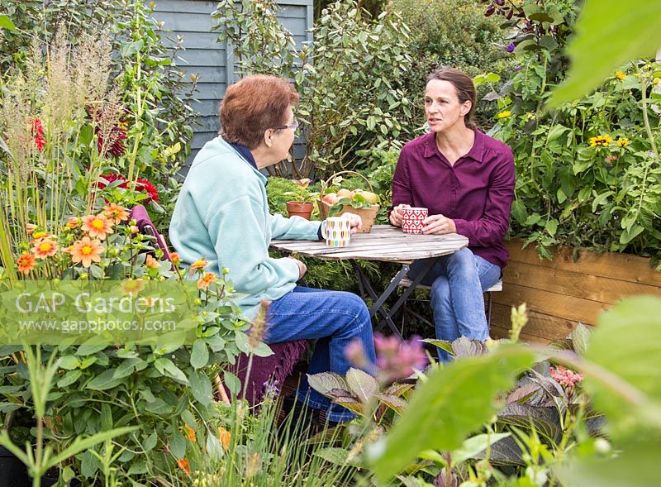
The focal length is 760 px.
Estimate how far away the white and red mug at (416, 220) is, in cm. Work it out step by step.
Edge pixels: (414, 207), (414, 234)
Real size: about 11.9 cm
Size in the image = 234 - 207 = 27 px
Depth = focal length * real size / size in the image = 760 * 11.9 / 27 = 335.0 cm
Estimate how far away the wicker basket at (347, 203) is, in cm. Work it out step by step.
Edge pixels: (321, 188), (378, 210)
Real size: about 26.4 cm
Size in the image = sqrt((378 - 321)^2 + (210 - 188)^2) = 61 px
Depth = focal length * real size / size in the image = 760 * 26.4 / 61 = 328.9 cm
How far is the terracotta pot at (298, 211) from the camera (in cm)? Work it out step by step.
Edge pixels: (286, 207), (313, 209)
Real size: about 12.0 cm
Size in the image = sqrt((313 - 286)^2 + (209 - 207)^2) = 27 px
Depth = focal length * real size / size in the image = 760 * 12.0 / 27 = 337.8 cm
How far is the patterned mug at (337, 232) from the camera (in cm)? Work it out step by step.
Edge pixels: (335, 216), (335, 247)
Real size: about 12.3 cm
Size in the image = 247 - 216 = 31 px
Depth = focal length * real size / size in the image = 760 * 12.3 / 31 = 301.5 cm
